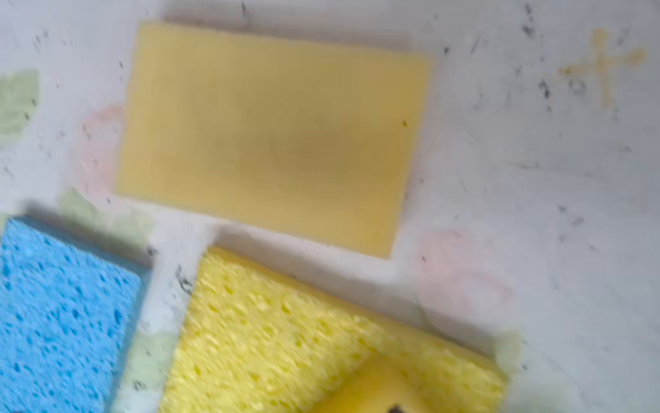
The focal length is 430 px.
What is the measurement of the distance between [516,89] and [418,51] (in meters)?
0.037

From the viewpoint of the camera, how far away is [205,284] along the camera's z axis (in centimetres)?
17.7

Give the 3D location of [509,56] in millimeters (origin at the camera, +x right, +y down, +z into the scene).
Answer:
(64, -53, 188)

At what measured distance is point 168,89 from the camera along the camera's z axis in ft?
0.551

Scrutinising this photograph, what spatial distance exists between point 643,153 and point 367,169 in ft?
0.317

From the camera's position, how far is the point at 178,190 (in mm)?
172

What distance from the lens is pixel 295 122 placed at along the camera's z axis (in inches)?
6.71

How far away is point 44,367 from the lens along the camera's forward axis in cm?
17.9

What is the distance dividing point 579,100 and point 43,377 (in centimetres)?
25.0

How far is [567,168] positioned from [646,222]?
30mm

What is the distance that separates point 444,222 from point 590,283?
0.174 ft

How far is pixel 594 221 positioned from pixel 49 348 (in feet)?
0.758

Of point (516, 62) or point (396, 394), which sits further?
point (516, 62)

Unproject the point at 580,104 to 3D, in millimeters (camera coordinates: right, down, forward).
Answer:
(86, -36, 190)

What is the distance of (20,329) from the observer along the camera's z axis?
6.99 inches

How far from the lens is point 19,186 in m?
0.185

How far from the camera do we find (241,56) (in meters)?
0.168

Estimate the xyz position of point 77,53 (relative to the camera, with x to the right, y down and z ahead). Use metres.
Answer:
(-0.120, -0.069, 0.180)

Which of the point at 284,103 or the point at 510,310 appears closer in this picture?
the point at 284,103

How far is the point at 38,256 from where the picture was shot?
0.574 feet

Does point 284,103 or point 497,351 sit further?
point 497,351
